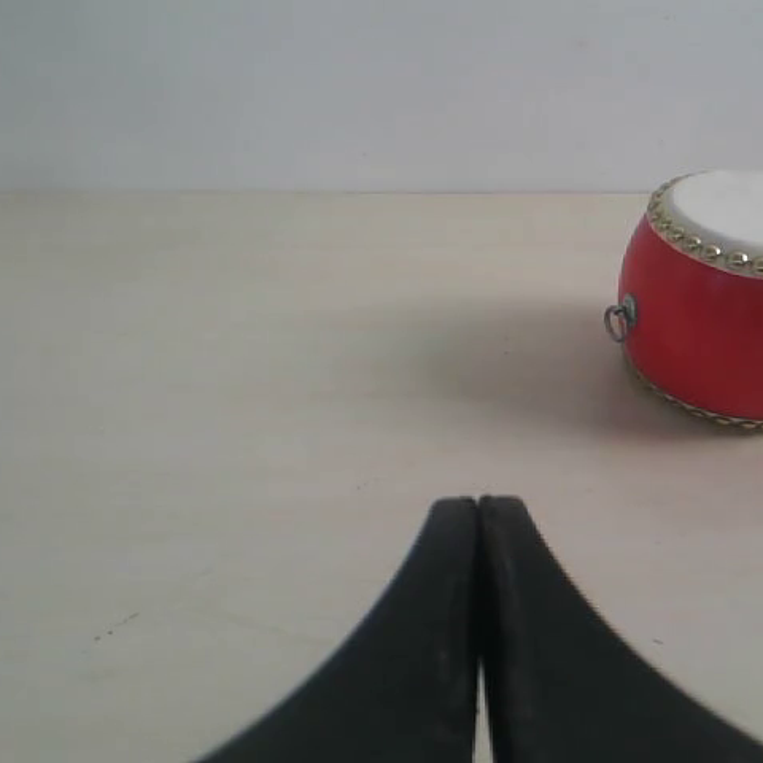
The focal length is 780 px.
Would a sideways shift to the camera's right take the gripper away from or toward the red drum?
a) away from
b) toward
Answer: b
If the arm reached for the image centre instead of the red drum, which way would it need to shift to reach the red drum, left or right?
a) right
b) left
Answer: a
